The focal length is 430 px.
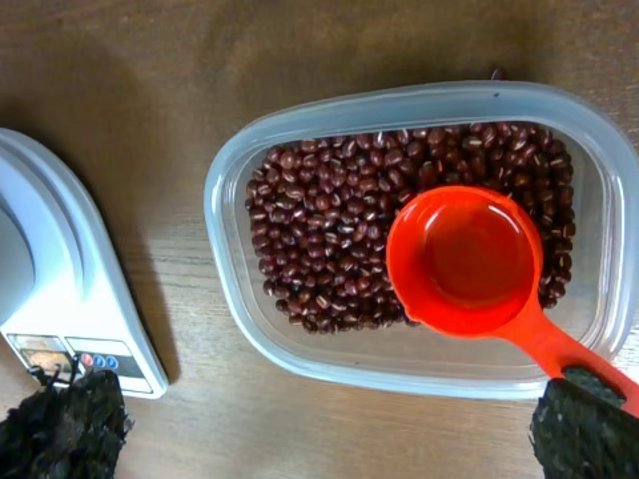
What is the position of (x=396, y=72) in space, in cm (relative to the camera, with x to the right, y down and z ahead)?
(3.7, -8.1, 20.8)

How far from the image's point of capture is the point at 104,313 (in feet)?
1.056

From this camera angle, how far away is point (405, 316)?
0.667ft

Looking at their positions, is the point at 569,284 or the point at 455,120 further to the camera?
the point at 569,284

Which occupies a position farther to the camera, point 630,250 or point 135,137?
point 135,137

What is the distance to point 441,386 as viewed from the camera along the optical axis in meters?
0.177

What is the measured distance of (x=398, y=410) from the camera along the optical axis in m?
0.284

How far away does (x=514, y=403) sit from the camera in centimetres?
25.1

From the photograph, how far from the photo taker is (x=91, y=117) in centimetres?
28.8

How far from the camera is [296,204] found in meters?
0.189

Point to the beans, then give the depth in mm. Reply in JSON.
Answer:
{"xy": [314, 226], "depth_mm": 192}

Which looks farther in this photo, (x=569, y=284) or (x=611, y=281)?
(x=569, y=284)

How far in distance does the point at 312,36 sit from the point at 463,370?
0.174 meters

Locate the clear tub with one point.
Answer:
(226, 174)

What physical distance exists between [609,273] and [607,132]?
0.048 metres

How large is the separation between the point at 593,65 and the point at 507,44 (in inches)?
1.43

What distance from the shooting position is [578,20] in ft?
0.570

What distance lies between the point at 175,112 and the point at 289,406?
0.715 ft

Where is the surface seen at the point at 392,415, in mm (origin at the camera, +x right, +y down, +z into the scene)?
(49, 118, 288)
